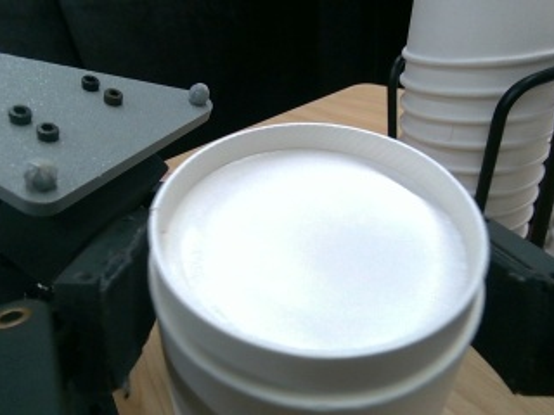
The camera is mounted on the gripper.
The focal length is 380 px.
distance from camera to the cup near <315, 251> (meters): 0.066
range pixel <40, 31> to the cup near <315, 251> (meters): 1.095
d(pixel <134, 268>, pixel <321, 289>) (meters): 0.034
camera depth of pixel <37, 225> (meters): 0.086
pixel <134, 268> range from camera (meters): 0.069
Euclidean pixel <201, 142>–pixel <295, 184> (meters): 1.256
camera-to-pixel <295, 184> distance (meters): 0.077
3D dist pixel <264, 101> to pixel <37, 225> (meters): 1.321
